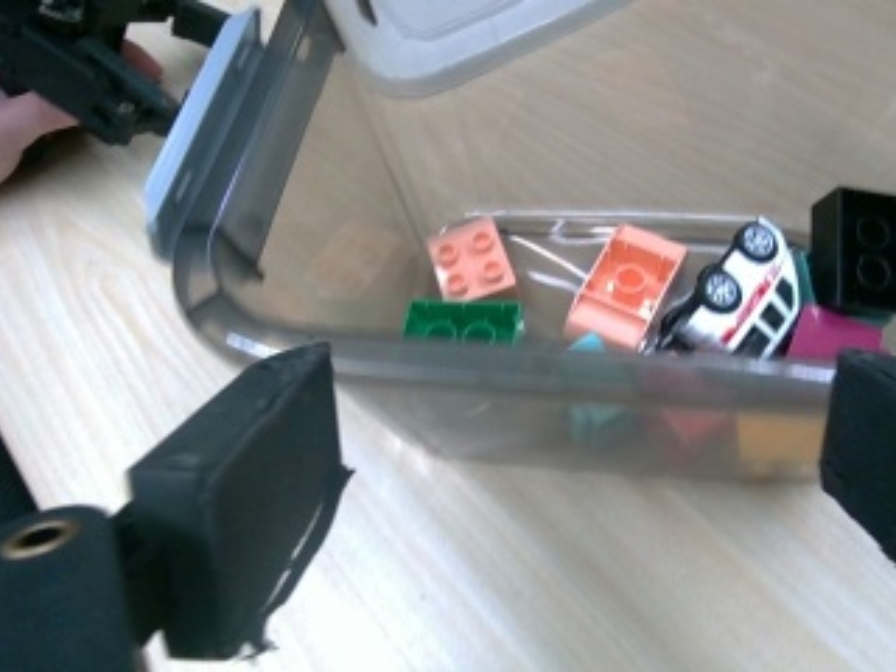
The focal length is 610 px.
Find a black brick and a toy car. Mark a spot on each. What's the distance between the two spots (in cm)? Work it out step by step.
Black brick: at (863, 250), depth ≈ 22.6 cm
Toy car: at (740, 298), depth ≈ 22.3 cm
Offset in the image plane ≈ 5.1 cm
Depth offset = 22.6 - 22.3 = 0.3 cm
Straight-line distance = √(offset in the image plane² + depth offset²) = √(5.1² + 0.3²) = 5.1 cm
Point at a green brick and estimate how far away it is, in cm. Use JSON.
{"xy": [460, 323], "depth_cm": 25.9}
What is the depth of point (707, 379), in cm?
12.0
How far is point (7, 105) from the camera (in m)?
0.30
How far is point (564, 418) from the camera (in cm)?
18.1
